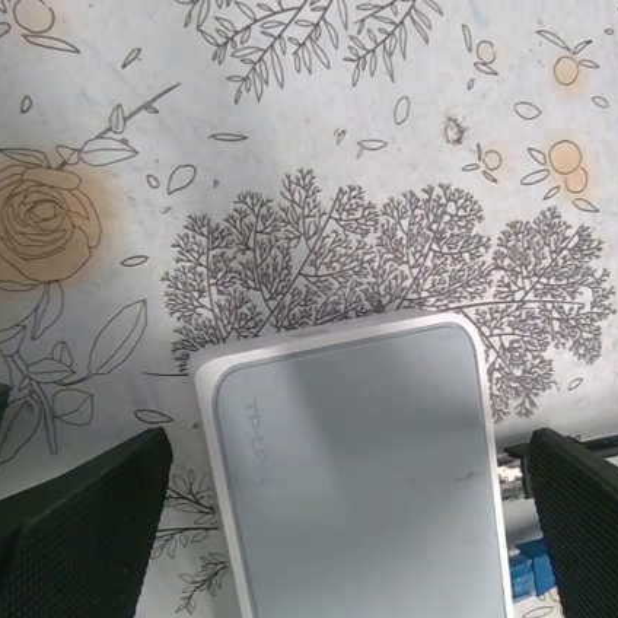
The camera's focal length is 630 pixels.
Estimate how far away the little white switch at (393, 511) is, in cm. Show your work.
Actual size ≈ 7.0 cm
Edge pixels: (225, 535), (500, 496)
Size in the image = √((500 − 225)² + (535 − 496)²) = 278 px
Depth = focal length × actual size / size in the image = 630 × 7.0 / 278 = 15.9 cm
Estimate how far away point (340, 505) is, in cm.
14.6
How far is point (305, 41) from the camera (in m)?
0.153
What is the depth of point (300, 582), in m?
0.145
